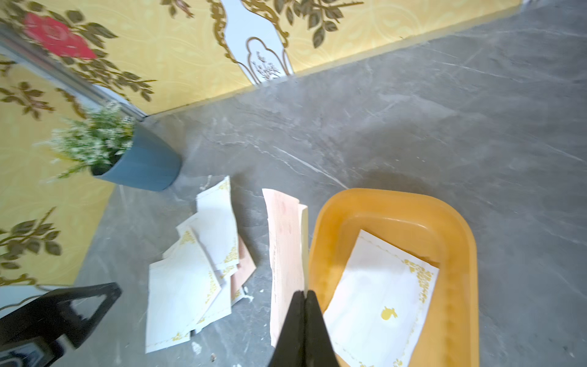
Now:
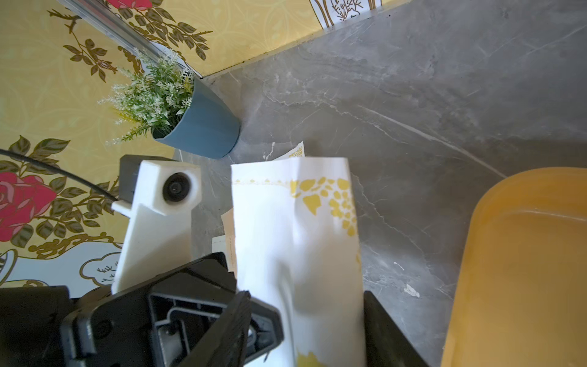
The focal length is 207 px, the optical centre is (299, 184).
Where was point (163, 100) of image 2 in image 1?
[103, 143]
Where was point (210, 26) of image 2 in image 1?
[154, 76]
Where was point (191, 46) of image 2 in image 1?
[135, 90]
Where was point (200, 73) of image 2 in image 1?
[145, 112]
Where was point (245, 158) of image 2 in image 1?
[184, 189]
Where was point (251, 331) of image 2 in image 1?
moved
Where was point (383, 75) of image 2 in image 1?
[290, 125]
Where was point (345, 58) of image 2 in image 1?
[266, 110]
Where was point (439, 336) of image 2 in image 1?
hidden
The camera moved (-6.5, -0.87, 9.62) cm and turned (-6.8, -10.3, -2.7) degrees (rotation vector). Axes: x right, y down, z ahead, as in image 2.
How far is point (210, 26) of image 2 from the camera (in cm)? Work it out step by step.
Match in image 1: (154, 76)
Lens distortion: small, but non-square pixels can throw off triangulation
Estimated depth ≈ 48.6 cm
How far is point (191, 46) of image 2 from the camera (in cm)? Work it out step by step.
Match in image 1: (135, 90)
Lens distortion: small, but non-square pixels can throw off triangulation
Estimated depth ≈ 54.7 cm
